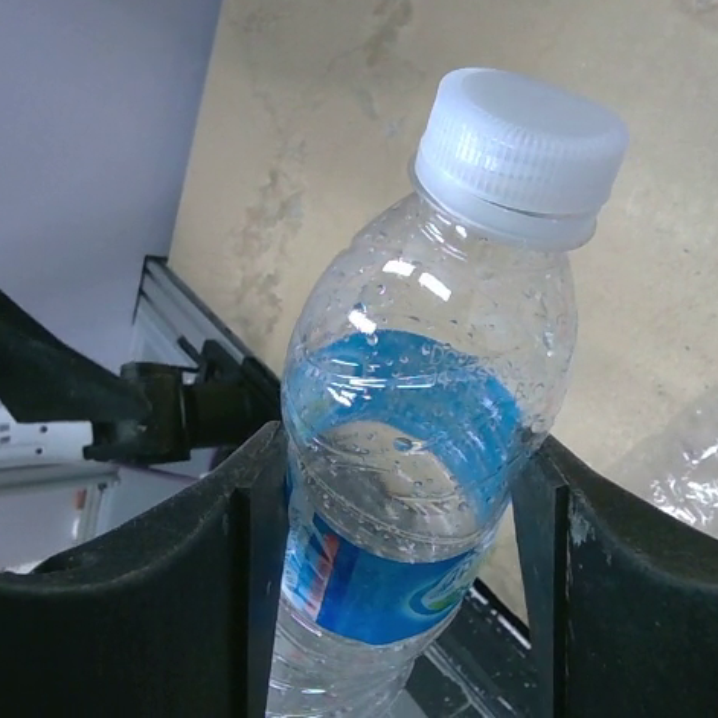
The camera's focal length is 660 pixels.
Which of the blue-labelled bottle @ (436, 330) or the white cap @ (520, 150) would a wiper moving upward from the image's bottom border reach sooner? The blue-labelled bottle.
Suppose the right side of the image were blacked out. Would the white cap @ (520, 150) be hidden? Yes.
